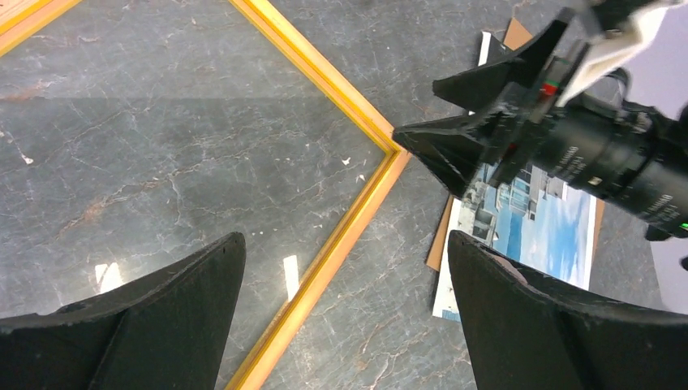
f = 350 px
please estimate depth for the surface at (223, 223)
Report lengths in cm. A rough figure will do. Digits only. 32
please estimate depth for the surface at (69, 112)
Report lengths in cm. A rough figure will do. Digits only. 27
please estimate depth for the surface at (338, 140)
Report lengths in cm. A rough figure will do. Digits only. 38
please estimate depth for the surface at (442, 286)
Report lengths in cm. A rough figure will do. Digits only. 41
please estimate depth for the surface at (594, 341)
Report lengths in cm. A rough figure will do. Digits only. 6
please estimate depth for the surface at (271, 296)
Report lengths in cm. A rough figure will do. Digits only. 33
